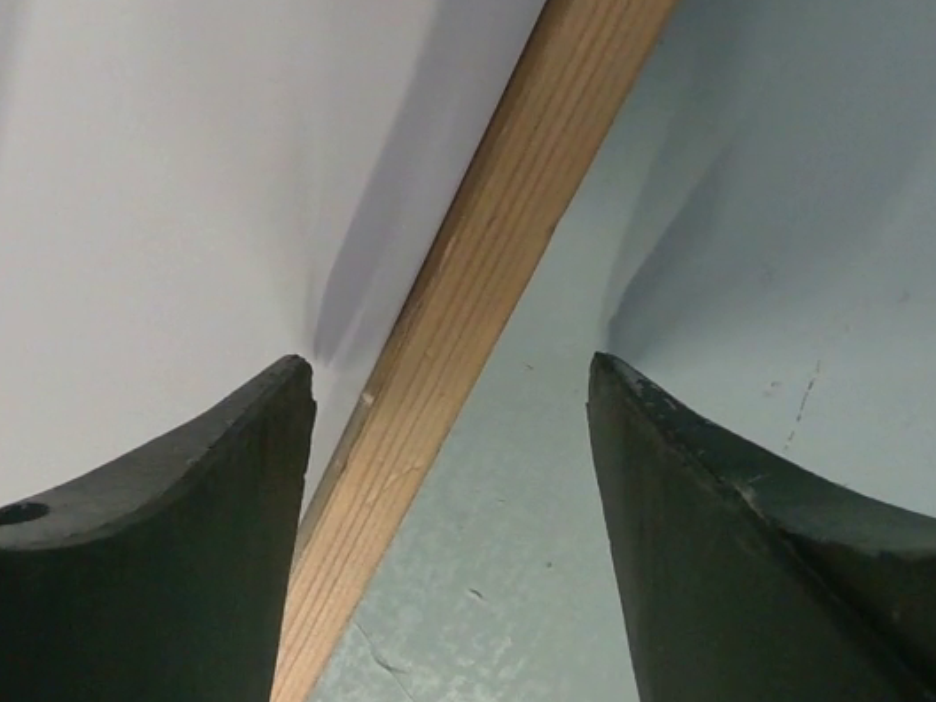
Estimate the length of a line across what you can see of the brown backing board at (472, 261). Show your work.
Actual size: about 1.8 cm
Edge pixels: (435, 242), (523, 288)
Size in pixels = sqrt((523 - 435)^2 + (288 - 242)^2) = 99 px
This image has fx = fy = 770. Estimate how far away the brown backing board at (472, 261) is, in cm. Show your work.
Distance from the camera = focal length * actual size / size in pixels = 770 * 1.8 / 99 = 14.0 cm
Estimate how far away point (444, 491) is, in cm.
16.6
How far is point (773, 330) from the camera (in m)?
0.143
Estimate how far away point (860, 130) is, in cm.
12.9
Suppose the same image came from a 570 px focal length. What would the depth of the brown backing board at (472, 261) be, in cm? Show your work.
Distance from the camera = focal length * actual size / size in pixels = 570 * 1.8 / 99 = 10.4 cm
